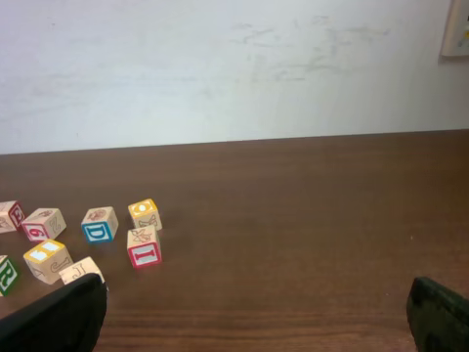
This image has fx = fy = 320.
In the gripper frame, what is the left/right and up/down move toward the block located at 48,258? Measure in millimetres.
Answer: 211 mm left, 139 mm down
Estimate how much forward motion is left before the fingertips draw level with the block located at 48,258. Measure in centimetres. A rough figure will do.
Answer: 18 cm
